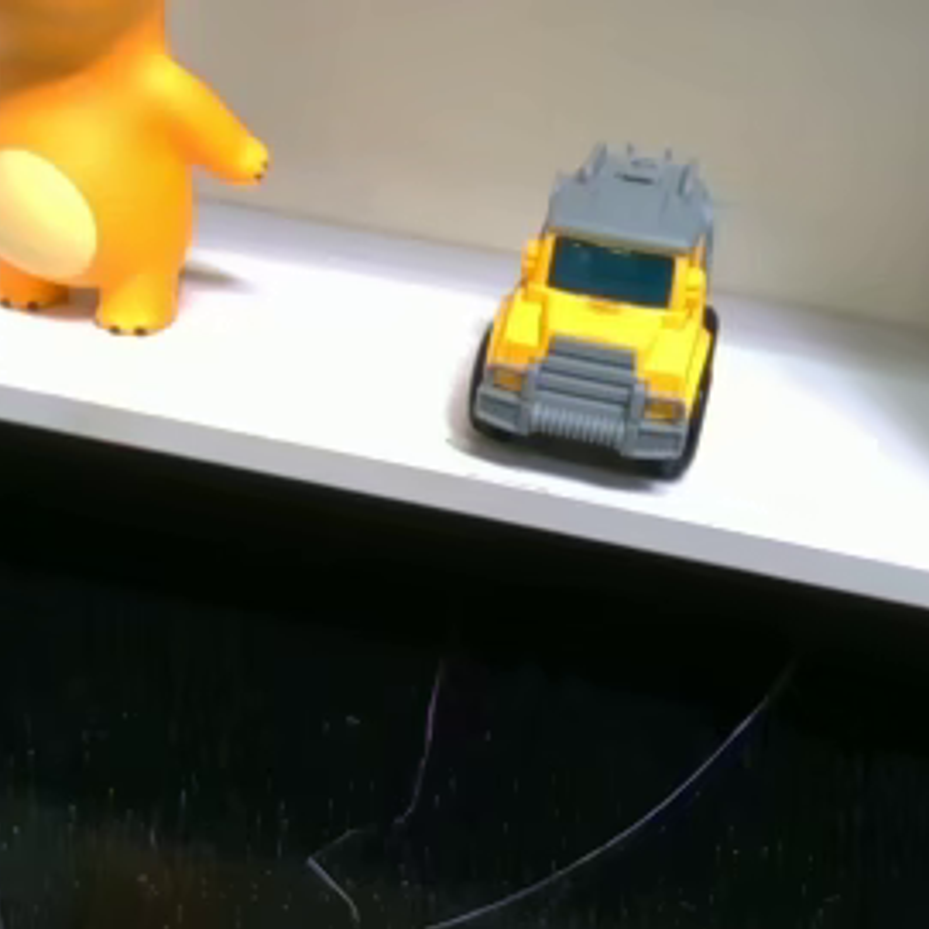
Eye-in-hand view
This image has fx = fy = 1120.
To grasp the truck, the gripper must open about 0.053 metres.
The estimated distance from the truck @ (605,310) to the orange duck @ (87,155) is 0.152 metres.
